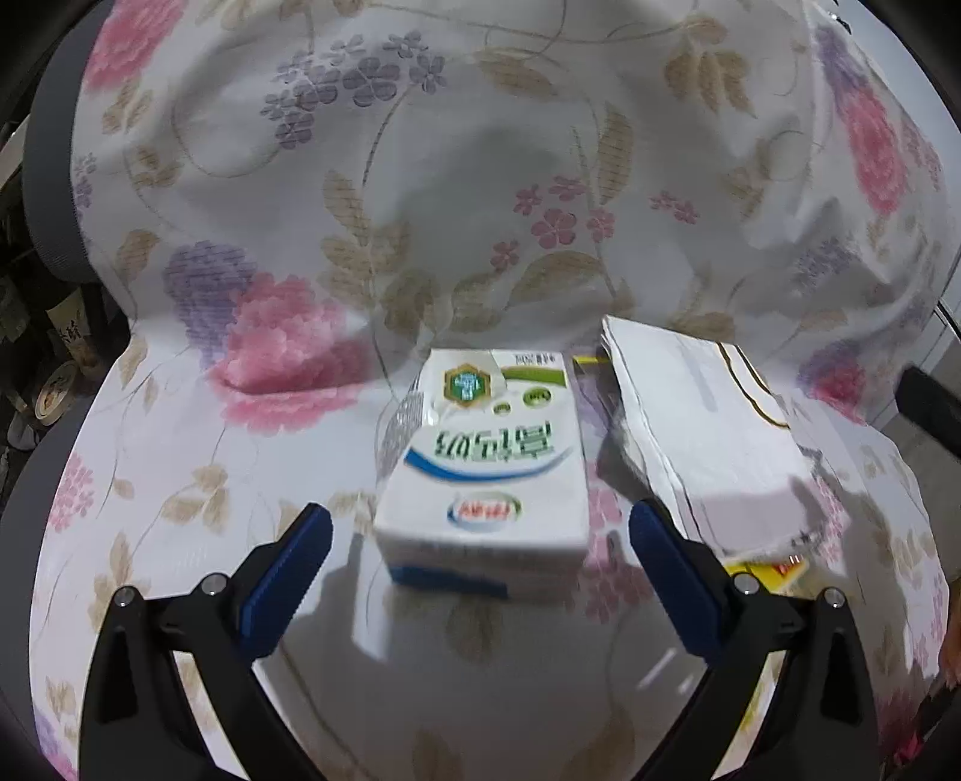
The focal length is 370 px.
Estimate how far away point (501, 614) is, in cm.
11.7
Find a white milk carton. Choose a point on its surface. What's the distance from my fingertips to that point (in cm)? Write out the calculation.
Where the fingertips would meet: pixel (478, 500), depth ≈ 13.1 cm
White milk carton: pixel (482, 508), depth ≈ 10.6 cm
Ahead = object depth - fingertip depth = 10.6 - 13.1 = -2.5 cm
Right of the fingertips ≈ 0.1 cm
Down from the fingertips ≈ -0.4 cm
Distance = sqrt(ahead^2 + right^2 + down^2) = sqrt((-2.5)^2 + 0.1^2 + (-0.4)^2) = 2.5 cm
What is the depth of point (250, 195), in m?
0.124
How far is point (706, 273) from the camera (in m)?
0.180
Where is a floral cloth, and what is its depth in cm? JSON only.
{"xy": [312, 193], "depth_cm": 12.8}
